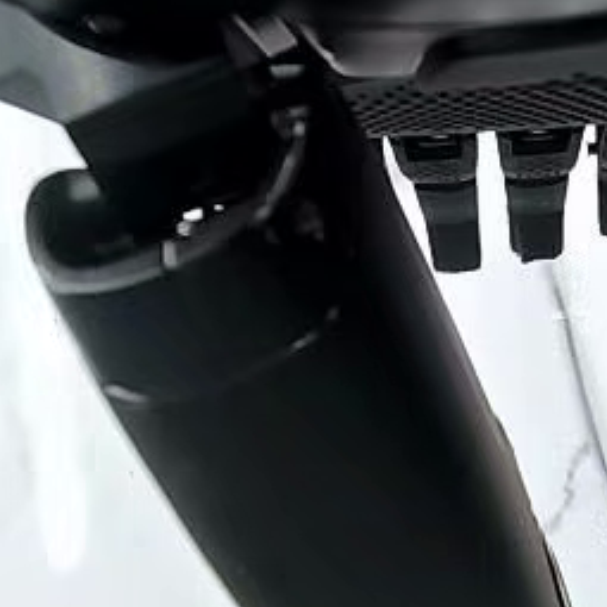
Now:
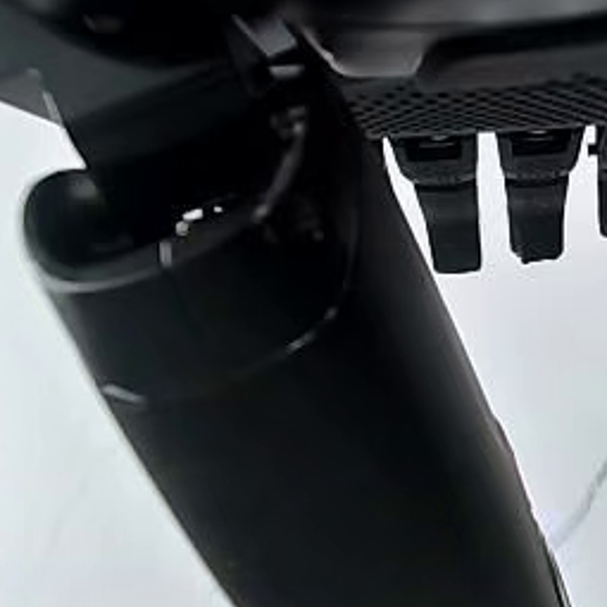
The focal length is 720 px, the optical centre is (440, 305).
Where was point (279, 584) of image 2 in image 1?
on the gripper
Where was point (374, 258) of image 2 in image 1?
on the gripper
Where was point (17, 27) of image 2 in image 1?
on the gripper
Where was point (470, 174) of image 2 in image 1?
on the gripper
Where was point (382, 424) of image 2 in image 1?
on the gripper
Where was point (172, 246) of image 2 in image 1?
on the gripper
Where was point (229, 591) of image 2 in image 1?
on the gripper
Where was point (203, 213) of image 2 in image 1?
on the gripper
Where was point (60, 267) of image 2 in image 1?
on the gripper
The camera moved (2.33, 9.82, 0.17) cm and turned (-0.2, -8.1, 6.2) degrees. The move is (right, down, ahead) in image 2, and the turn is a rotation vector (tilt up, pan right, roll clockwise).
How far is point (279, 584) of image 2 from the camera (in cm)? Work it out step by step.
Match in image 1: it moves with the camera, so can't triangulate
Depth by eye ≈ 7.1 cm
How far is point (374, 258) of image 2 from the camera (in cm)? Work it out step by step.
Match in image 1: it moves with the camera, so can't triangulate
Depth by eye ≈ 6.5 cm
